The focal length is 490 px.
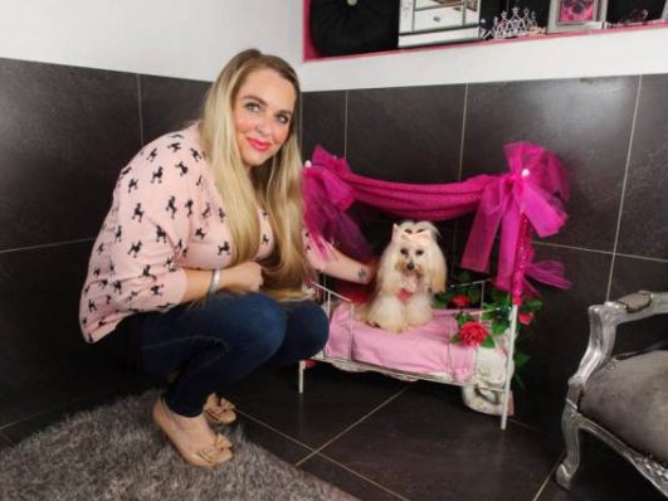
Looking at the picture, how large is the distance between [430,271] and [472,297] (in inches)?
11.9

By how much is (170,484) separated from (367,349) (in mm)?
695

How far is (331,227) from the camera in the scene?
164cm

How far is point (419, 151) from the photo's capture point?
6.21ft

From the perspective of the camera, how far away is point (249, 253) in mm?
1344

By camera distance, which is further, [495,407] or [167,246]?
[495,407]

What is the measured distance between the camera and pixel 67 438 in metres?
1.49

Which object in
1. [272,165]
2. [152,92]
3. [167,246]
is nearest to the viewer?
[167,246]

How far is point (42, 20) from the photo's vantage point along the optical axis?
1422 millimetres

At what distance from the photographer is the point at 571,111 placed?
1565 millimetres

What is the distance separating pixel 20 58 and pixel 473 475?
174 cm

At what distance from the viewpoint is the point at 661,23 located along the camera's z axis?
1.42 meters

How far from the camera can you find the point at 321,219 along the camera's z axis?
5.27 feet

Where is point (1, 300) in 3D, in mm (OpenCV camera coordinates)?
(-993, 149, 1461)

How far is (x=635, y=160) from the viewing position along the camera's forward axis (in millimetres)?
1488

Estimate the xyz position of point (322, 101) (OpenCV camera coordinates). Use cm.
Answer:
(-5, -65, 215)

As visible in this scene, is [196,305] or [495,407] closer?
[196,305]

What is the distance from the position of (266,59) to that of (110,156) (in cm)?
70

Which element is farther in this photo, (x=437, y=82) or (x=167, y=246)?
(x=437, y=82)

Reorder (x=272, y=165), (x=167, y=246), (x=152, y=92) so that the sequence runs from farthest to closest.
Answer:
1. (x=152, y=92)
2. (x=272, y=165)
3. (x=167, y=246)

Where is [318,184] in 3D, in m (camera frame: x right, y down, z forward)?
(-0.05, -0.22, 1.61)

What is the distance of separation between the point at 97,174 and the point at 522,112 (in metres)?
1.42

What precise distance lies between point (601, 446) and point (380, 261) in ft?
2.92
